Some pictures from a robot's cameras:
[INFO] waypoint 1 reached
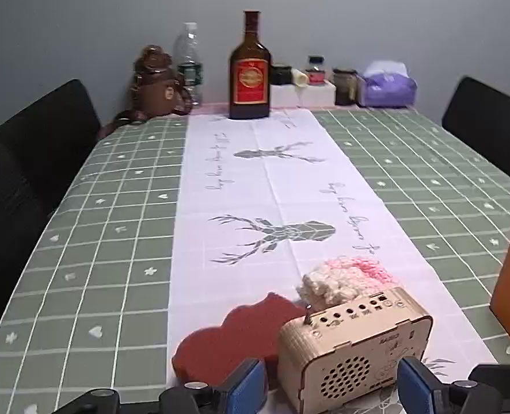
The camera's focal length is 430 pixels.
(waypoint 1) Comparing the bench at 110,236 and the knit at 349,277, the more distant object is the bench.
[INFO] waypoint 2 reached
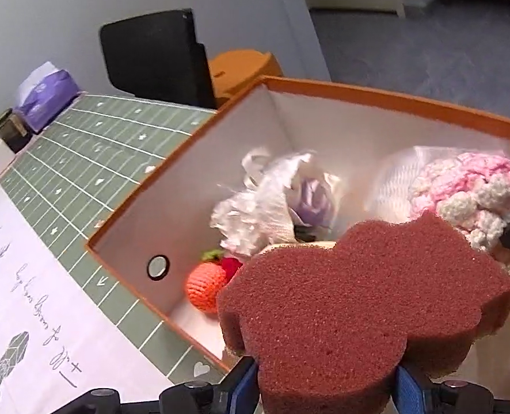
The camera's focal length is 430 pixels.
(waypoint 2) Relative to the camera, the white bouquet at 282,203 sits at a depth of 0.301 m.
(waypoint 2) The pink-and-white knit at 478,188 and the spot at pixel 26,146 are 0.995 m apart.
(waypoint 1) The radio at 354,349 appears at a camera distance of 0.270 m.
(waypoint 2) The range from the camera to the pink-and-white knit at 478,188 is 0.192 m.
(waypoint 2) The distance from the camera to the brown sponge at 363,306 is 0.143 m.
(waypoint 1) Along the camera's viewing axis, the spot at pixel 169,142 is 0.839 m out.
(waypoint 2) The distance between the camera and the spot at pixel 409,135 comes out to 0.302 m.
